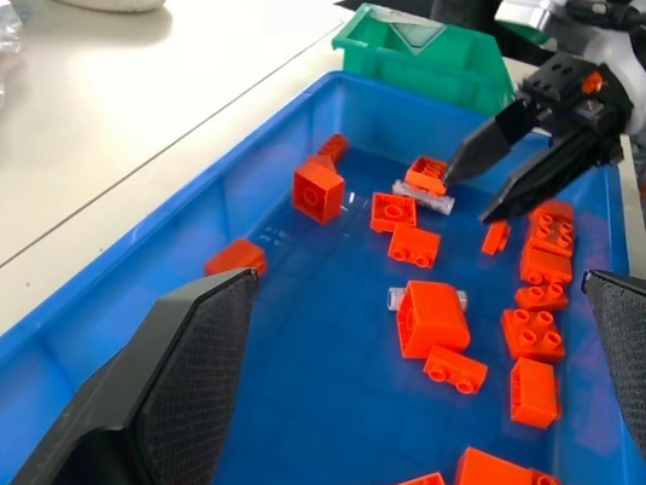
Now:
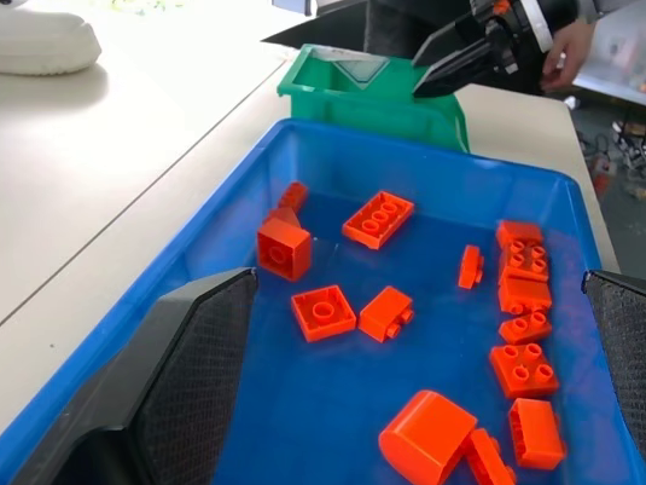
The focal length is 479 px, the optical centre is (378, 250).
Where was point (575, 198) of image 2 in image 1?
[612, 183]
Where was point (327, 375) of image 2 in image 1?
[343, 312]
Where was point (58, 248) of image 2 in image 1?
[111, 168]
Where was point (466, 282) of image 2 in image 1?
[490, 248]
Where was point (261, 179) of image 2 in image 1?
[304, 126]
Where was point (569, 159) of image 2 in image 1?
hidden
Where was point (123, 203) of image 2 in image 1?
[174, 135]
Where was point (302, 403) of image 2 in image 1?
[316, 332]
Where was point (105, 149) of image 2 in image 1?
[163, 85]
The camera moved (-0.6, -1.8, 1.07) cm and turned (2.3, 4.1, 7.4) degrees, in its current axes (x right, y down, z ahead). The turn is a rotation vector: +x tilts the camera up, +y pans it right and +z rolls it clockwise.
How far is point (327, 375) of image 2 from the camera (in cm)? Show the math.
Match in image 1: (343, 312)
Lens distortion: small
Without the rotation = (343, 312) rotated by (-2.3, -4.1, -7.4) degrees = (318, 338)
Shift in y = 338 − 375 = -37 px
Pixels from centre = 338 − 250 = 88 px
Depth = (focal length × move down − pixels from centre × move ahead) / shift = (479 × (-1.8) − 88 × 1.07) / (-37) = (-862.2 − 94.16) / (-37) = -956.36 / (-37) = 25.8 cm
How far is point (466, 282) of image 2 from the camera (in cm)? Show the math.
Match in image 1: (490, 248)
Lens distortion: small
Without the rotation = (490, 248) rotated by (-2.3, -4.1, -7.4) degrees = (455, 255)
Shift in y = 255 − 282 = -27 px
Pixels from centre = 255 − 250 = 5 px
Depth = (focal length × move down − pixels from centre × move ahead) / shift = (479 × (-1.8) − 5 × 1.07) / (-27) = (-862.2 − 5.35) / (-27) = -867.55 / (-27) = 32.1 cm
